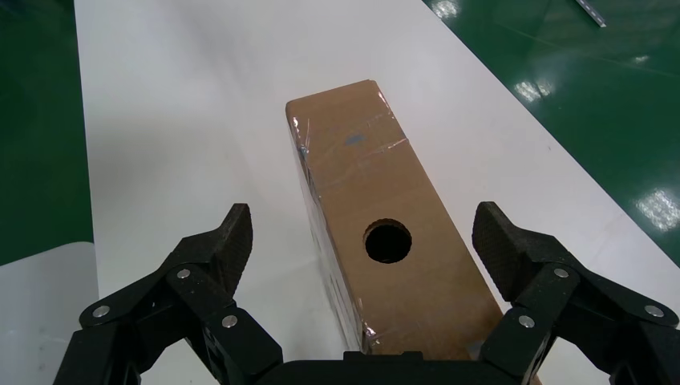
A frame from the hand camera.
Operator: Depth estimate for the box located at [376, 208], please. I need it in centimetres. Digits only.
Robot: 13.8
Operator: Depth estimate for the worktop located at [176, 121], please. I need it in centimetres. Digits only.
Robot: 50.0
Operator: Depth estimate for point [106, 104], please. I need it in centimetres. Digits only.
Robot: 52.4
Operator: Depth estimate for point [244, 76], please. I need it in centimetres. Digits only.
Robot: 53.4
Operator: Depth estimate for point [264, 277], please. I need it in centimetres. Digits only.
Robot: 38.4
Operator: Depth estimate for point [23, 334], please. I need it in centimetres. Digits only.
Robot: 59.4
